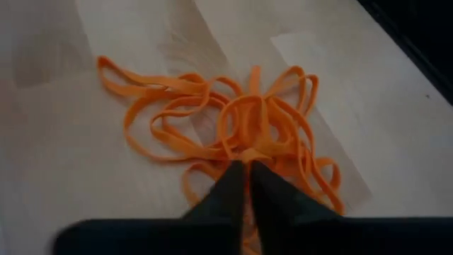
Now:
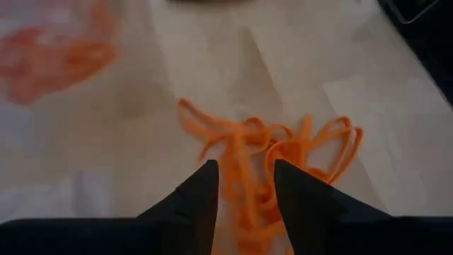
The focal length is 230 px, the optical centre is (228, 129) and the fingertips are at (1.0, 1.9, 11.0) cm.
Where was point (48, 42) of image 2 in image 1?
out of view
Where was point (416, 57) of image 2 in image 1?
[368, 12]
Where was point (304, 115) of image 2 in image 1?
[251, 65]
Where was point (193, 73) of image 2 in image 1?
[116, 29]
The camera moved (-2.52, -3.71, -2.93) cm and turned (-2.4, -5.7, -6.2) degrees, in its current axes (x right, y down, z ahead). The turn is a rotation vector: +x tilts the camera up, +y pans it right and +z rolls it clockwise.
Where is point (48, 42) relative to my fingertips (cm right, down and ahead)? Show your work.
In image 1: out of view, so can't triangulate
Depth ≈ 18.5 cm
Right of the camera ≈ -14.7 cm
Down from the camera ≈ -7.1 cm
Offset = (right, down, depth) - fingertips = (-14.7, -7.1, 18.5) - (1.0, 1.9, 11.0) = (-15.7, -9.0, 7.5) cm
Would closing now pinch that exact spot? no
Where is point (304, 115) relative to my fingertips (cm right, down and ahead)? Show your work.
In image 1: (251, 65)
Lens distortion: small
Corrected for the turn = (251, 65) rotated by (2.4, 5.7, 6.2) degrees = (282, 58)
Parallax in y = 58 - 115 = -57 px
Pixels from centre = 58 - 129 = -71 px
Depth = (focal length * move down - pixels from centre * move ahead) / parallax = (230 * (-3.71) - (-71) * (-2.93)) / (-57) = (-853.3 - 208.03) / (-57) = -1061.33 / (-57) = 18.6 cm
Right of the camera = (x - centre x) * depth / focal length = (304 - 228) * 18.6 / 230 = 6.1 cm
Down from the camera = (y - centre y) * depth / focal length = (115 - 129) * 18.6 / 230 = -1.1 cm
Offset = (right, down, depth) - fingertips = (6.1, -1.1, 18.6) - (1.0, 1.9, 11.0) = (5.1, -3.0, 7.6) cm
Would closing now pinch that exact spot? no
